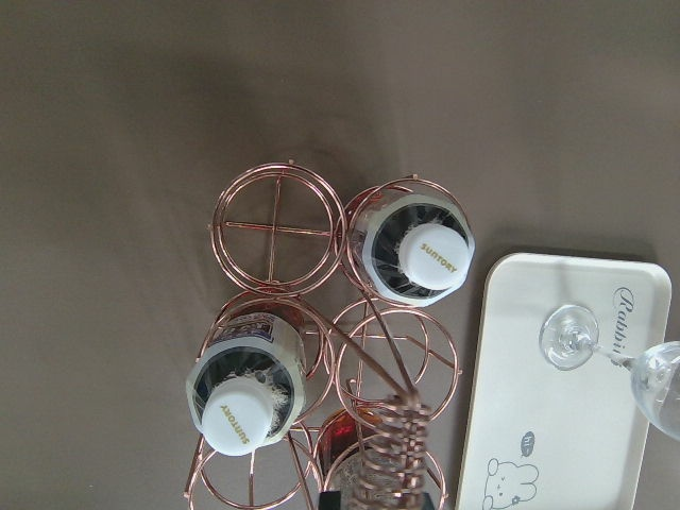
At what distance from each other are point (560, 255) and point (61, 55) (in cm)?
47.6

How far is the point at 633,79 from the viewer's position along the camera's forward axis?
1.628ft

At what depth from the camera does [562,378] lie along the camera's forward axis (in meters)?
0.521

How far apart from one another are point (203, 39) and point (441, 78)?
0.684 feet

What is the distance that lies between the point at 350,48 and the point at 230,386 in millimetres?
317

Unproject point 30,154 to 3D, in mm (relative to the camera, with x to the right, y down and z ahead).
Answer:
(-238, -79, 379)

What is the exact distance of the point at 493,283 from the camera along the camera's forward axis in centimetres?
48.5

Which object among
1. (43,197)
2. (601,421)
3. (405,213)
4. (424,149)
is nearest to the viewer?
(405,213)

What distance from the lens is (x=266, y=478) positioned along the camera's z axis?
0.458 m

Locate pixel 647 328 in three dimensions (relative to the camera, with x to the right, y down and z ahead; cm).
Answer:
(33.5, 7.8, 53.8)

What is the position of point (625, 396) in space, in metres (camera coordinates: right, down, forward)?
(0.314, 0.153, 0.543)

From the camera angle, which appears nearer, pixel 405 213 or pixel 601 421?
pixel 405 213

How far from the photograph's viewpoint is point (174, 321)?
0.421m

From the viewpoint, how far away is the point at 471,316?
487mm

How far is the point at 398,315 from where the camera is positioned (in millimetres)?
469

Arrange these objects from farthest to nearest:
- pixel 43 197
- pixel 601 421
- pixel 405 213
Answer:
pixel 601 421 → pixel 43 197 → pixel 405 213

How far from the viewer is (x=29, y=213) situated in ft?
1.259

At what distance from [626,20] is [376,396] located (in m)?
0.444

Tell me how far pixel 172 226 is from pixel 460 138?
10.63 inches

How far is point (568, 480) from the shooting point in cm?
54.0

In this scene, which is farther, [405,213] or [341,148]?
[341,148]

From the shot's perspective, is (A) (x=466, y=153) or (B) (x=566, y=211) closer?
(A) (x=466, y=153)

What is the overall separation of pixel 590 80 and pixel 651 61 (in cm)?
7.6
